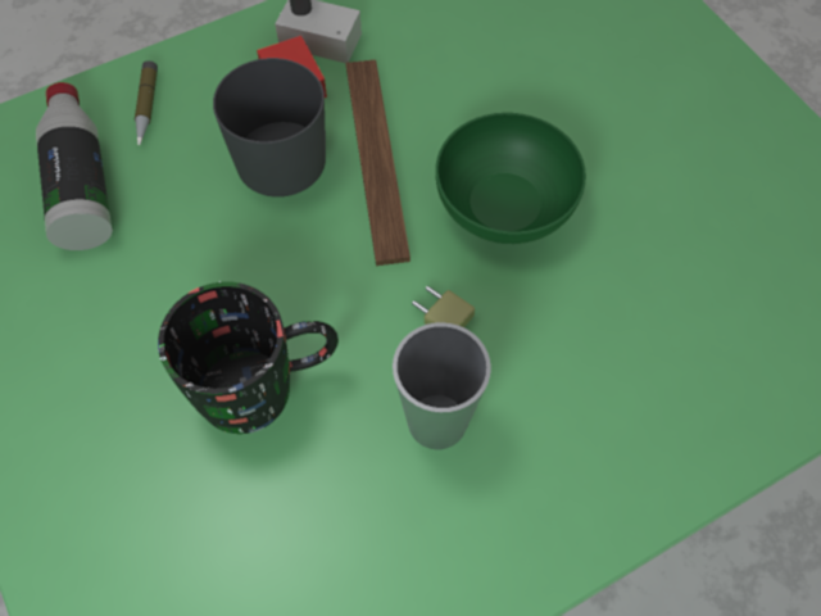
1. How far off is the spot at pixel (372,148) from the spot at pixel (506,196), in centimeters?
13.7cm
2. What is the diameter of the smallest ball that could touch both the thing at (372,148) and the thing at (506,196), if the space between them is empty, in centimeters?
4.0cm
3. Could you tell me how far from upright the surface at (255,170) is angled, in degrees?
4 deg
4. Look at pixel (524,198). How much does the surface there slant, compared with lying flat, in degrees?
0 deg
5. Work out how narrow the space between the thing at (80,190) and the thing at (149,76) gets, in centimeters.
3.6cm
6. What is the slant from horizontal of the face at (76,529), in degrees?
0 deg
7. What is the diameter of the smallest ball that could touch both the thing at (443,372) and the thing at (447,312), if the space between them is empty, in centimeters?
4.7cm
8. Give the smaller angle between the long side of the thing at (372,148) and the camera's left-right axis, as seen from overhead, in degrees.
82 deg
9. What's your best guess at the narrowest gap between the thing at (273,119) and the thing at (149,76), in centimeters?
9.2cm
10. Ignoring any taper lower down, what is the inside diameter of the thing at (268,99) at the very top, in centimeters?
9.5cm
